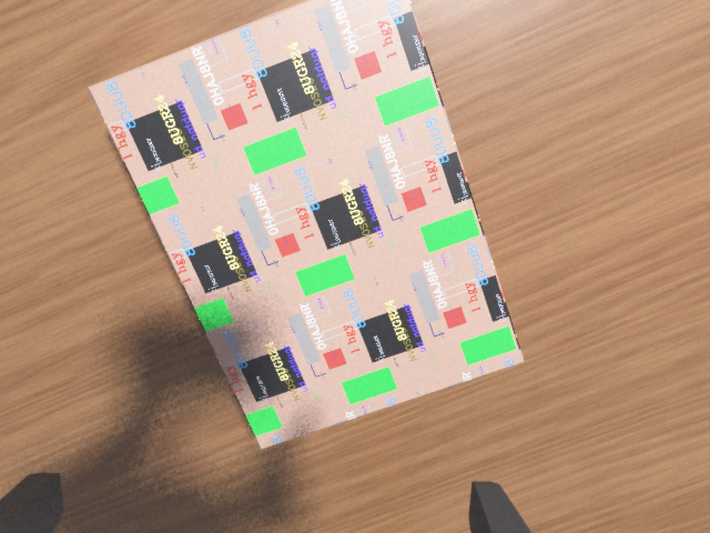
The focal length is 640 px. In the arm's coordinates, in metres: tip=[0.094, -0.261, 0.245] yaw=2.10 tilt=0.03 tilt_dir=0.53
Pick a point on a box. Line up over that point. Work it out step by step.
Box: at (315, 212)
Going straight down, the gripper lands at: (315, 223)
Error right in the image ≈ -0.001 m
Error up in the image ≈ 0.005 m
Image right, in the arm's axes = (cos(yaw), sin(yaw)) = (cos(2.10), sin(2.10)) = (-0.505, 0.863)
Image up, in the arm's axes = (-sin(yaw), cos(yaw)) = (-0.863, -0.505)
Move = error right * image right + error up * image up = -0.001 * (-0.505, 0.863) + 0.005 * (-0.863, -0.505) = (-0.004, -0.003) m
New position = tip + move = (0.094, -0.261) + (-0.004, -0.003) = (0.090, -0.264) m
Length of the move = sqrt((-0.004)^2 + (-0.003)^2) = 0.005 m
Lined up before the move (within 0.02 m)? 0.005 < 0.02, so yes
